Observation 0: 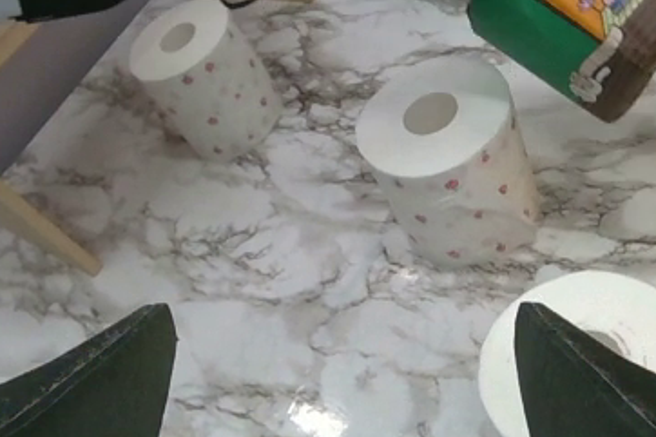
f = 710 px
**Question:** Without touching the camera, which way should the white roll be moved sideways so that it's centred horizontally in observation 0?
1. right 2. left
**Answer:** 1

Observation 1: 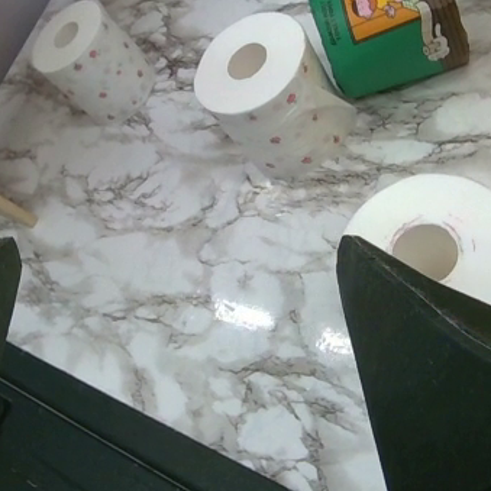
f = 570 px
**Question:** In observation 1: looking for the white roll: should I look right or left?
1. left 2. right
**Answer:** 1

